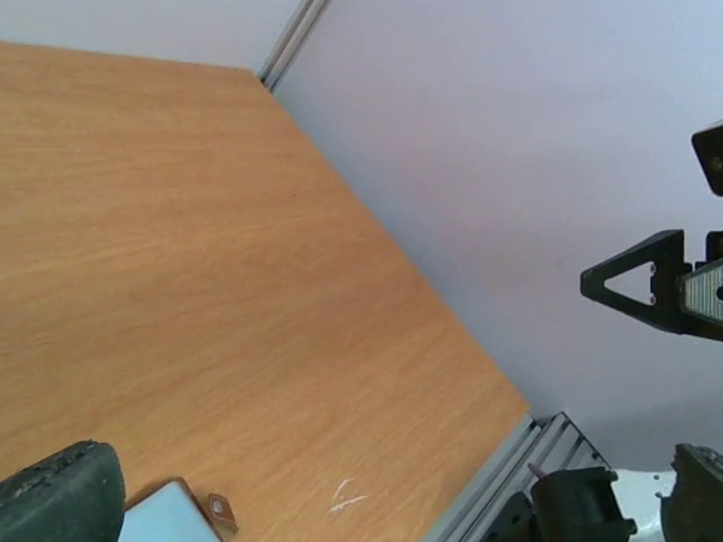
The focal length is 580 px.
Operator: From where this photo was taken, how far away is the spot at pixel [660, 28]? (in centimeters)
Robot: It's 65.7cm away.
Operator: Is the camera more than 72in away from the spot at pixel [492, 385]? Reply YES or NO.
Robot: NO
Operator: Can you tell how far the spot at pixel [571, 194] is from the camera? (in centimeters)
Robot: Around 75.3cm.
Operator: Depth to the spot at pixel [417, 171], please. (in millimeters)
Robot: Roughly 875mm from the viewpoint.
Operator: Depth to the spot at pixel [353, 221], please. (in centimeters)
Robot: Its depth is about 84.5cm.
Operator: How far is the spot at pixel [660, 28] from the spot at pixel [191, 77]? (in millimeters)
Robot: Estimated: 621mm.
